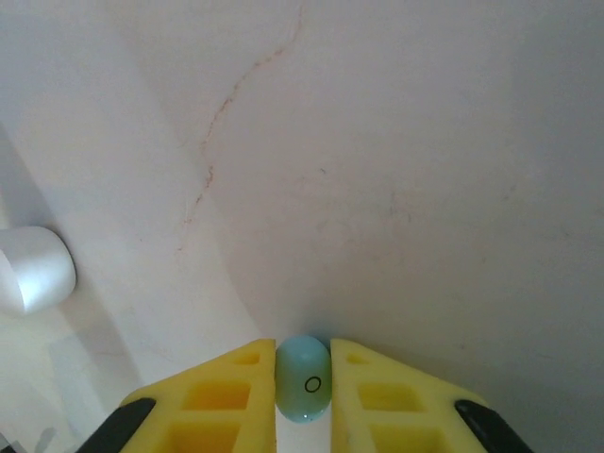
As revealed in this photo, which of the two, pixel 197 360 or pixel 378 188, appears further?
pixel 197 360

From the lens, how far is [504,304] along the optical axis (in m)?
0.07

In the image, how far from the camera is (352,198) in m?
0.08

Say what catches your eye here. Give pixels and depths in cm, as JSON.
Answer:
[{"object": "tiny pale-blue plastic earbud", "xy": [303, 382], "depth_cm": 8.5}]

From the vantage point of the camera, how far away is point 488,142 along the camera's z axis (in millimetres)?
61

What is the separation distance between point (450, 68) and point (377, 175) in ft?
0.07

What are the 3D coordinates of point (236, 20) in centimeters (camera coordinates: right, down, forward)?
(-1.4, -4.6, 8.3)

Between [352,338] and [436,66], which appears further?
[352,338]

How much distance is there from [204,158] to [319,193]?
37mm

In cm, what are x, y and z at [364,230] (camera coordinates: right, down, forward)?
(1.4, 0.1, 7.9)

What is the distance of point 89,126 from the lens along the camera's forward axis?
13.1 centimetres

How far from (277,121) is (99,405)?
0.696 feet

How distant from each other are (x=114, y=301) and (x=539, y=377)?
0.510 feet

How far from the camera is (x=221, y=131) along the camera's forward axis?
0.312ft

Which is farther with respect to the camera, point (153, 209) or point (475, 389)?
point (153, 209)

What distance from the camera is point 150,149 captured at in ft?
0.38

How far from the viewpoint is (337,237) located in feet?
0.28

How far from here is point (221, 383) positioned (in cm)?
7.2
